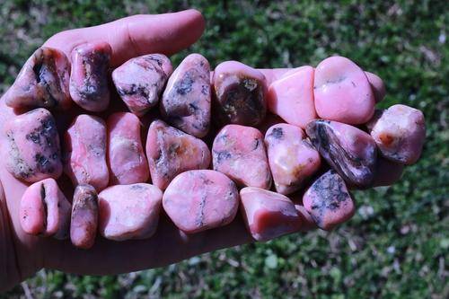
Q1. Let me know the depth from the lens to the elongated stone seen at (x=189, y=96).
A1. It's roughly 15.7 inches from the lens.

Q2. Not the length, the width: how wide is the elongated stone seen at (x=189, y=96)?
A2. Around 0.8 inches, I'd say.

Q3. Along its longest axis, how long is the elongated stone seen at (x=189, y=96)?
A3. Roughly 1.3 inches.

